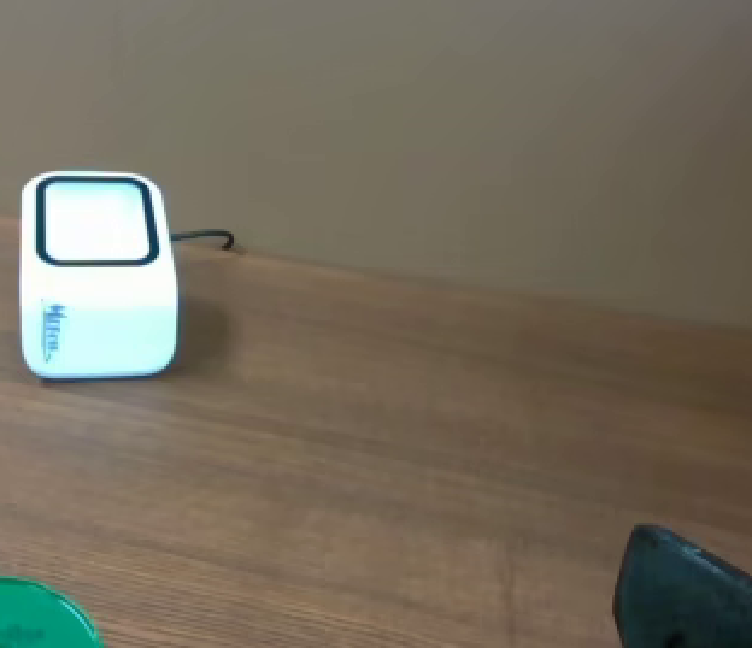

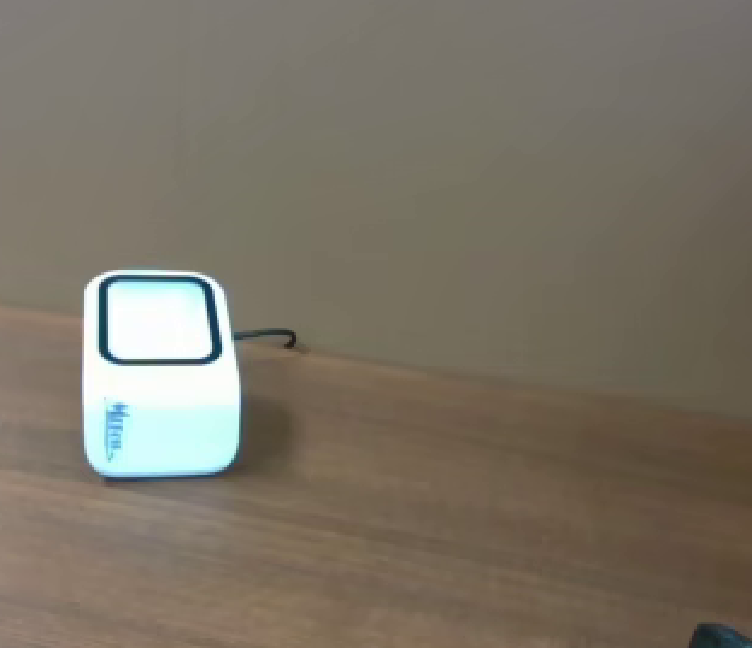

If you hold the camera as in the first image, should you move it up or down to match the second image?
up
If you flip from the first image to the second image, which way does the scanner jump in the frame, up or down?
down
